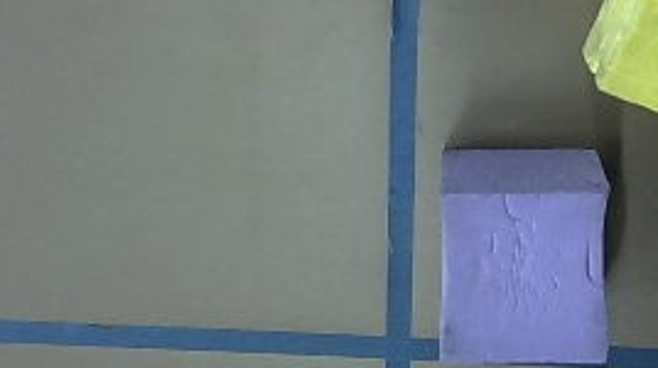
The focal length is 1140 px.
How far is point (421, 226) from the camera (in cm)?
44.2
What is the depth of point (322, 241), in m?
0.44
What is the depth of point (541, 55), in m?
0.42
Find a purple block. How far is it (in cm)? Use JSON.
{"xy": [521, 207], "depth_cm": 37.7}
